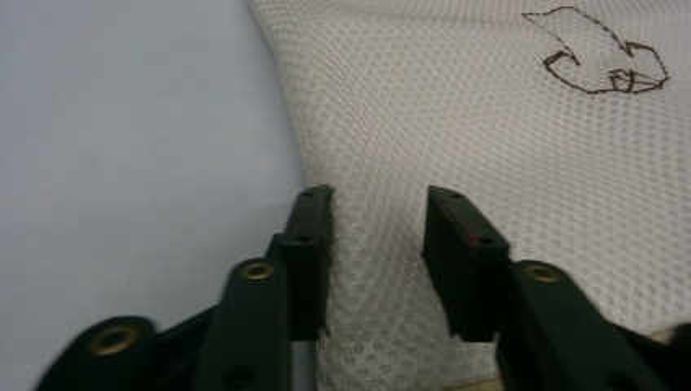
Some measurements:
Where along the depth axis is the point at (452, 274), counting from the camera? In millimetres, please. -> 80
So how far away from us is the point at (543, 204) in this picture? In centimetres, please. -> 12.3
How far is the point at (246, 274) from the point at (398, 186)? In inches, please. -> 2.6
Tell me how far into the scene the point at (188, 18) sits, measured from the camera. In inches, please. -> 6.9
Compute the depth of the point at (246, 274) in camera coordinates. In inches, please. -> 2.6
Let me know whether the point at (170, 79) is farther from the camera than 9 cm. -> Yes
